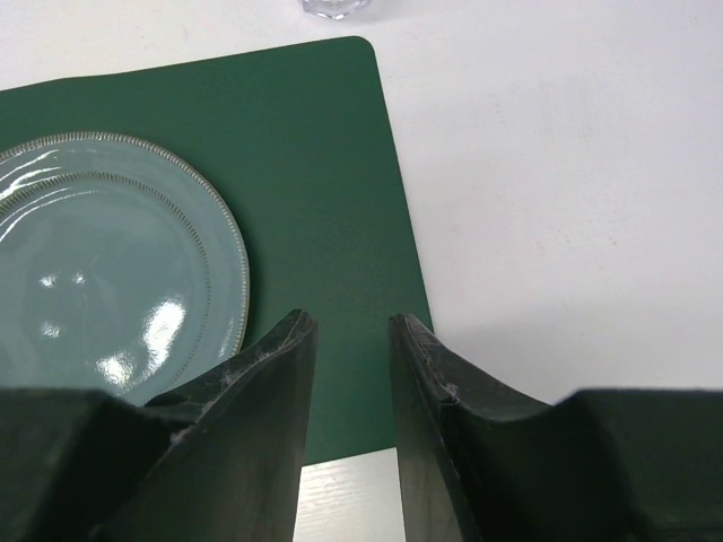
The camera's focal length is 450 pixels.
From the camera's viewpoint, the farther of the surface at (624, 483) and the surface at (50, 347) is the surface at (50, 347).
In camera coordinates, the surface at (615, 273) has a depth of 0.32m.
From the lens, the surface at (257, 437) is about 0.07m away.
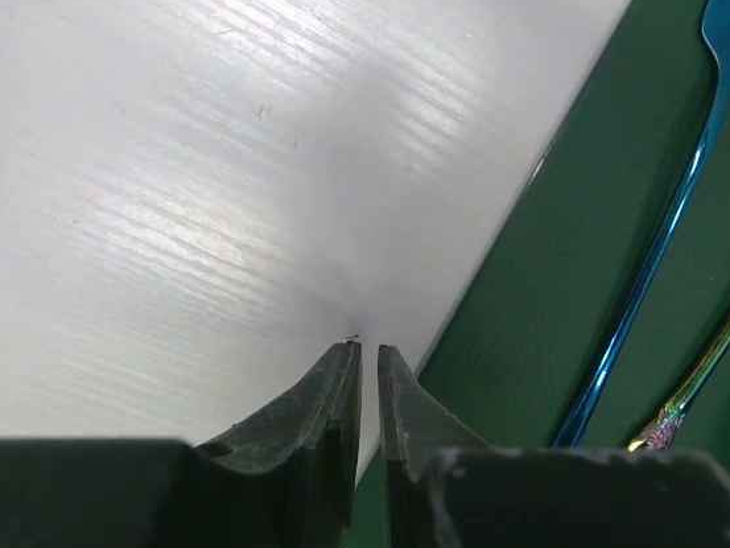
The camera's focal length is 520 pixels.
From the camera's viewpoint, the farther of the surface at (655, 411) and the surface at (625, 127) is the surface at (655, 411).
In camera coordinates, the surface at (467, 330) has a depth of 0.16m.
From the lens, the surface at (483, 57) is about 0.14m away.
